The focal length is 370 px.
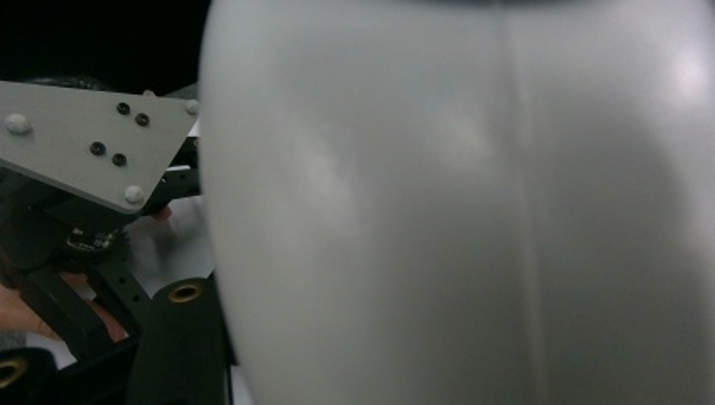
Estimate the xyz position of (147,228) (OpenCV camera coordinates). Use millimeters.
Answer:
(-145, 18, 253)

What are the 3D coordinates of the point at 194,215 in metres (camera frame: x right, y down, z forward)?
(-0.116, 0.009, 0.263)

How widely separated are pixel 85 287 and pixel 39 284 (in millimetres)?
24

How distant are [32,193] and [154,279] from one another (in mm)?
124

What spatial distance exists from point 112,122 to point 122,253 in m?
0.066

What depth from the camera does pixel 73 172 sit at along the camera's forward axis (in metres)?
0.117

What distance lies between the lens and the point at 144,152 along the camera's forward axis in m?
0.135

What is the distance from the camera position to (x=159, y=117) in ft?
0.472

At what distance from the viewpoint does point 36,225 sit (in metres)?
0.136

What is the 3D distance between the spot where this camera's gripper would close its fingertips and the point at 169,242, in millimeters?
195

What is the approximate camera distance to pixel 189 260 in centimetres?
24.3

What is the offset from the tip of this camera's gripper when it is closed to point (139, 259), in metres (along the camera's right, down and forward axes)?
(-0.152, 0.029, 0.128)

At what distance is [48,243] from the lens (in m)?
0.142

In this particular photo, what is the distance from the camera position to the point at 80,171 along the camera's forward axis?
11.9 cm

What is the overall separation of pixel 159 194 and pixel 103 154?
0.074 m

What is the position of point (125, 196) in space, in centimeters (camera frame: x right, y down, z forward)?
(-7.9, -0.2, 12.5)

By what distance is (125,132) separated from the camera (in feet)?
0.435

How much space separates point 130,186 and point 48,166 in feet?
0.075

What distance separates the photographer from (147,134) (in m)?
0.138

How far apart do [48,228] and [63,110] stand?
0.049 meters
